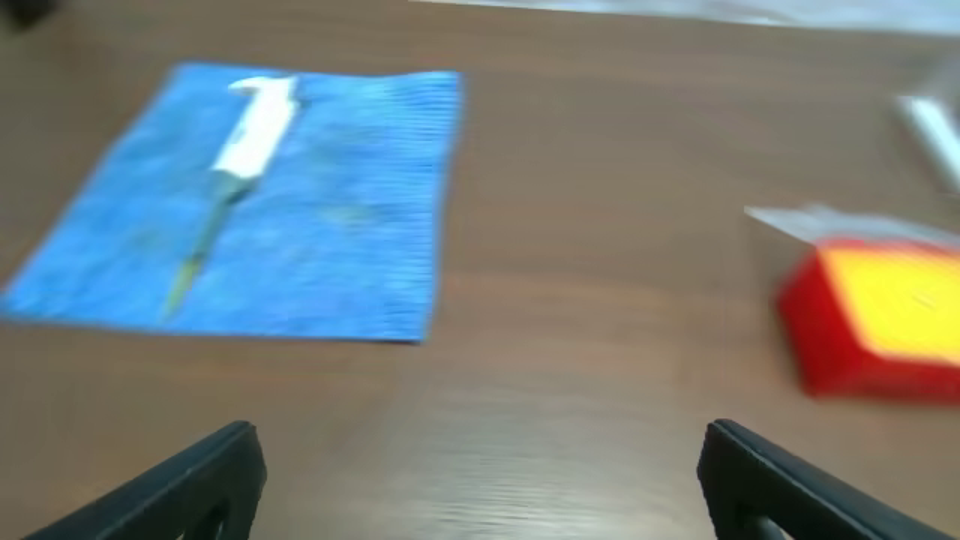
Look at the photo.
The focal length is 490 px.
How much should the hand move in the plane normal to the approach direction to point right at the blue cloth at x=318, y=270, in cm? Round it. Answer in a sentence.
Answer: The alignment correction needed for the blue cloth at x=318, y=270 in gripper coordinates is 13 centimetres left and 9 centimetres down.
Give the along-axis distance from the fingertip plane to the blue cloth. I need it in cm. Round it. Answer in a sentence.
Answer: The forward offset of the blue cloth from the gripper's fingertips along the tool axis is 25 centimetres.
